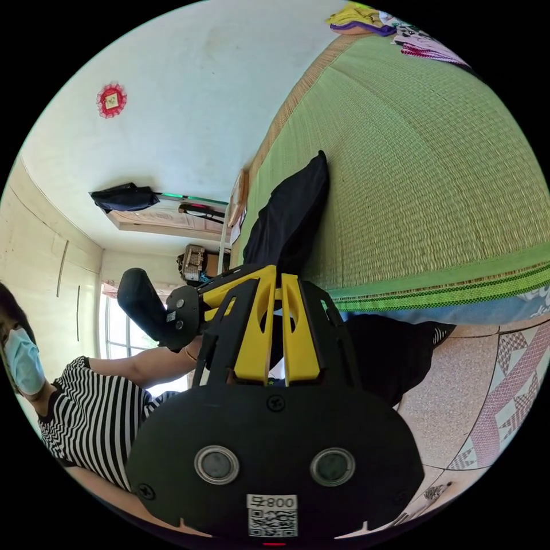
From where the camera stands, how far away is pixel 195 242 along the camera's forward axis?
2.783m

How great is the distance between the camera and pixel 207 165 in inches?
45.69

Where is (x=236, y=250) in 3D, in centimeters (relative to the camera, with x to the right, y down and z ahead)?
(-33.1, -23.8, 128.7)

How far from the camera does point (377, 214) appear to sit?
0.677ft

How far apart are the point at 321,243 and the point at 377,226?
0.133 metres

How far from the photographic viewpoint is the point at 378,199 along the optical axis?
20.4 centimetres

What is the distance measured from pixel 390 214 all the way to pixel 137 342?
190.97 inches

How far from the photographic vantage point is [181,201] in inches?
62.17

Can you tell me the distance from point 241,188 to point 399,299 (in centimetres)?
131.0

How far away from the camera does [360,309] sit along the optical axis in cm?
22.5

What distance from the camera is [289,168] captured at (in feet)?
1.729

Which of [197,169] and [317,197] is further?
[197,169]

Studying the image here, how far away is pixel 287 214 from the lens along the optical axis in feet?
1.557

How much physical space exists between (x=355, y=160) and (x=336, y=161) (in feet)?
0.217

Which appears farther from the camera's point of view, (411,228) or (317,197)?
(317,197)

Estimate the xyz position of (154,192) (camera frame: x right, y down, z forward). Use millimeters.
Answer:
(-1430, -1010, 1385)

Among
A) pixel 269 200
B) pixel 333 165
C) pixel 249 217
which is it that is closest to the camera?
pixel 333 165

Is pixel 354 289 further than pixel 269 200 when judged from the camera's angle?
No

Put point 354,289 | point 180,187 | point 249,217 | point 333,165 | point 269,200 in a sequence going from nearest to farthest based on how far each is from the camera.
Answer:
point 354,289
point 333,165
point 269,200
point 249,217
point 180,187

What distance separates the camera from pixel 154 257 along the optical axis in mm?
3199

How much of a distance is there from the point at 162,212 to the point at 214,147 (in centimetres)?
137.3

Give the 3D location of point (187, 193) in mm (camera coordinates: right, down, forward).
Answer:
(-1028, -976, 1518)

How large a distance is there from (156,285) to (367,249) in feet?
13.502
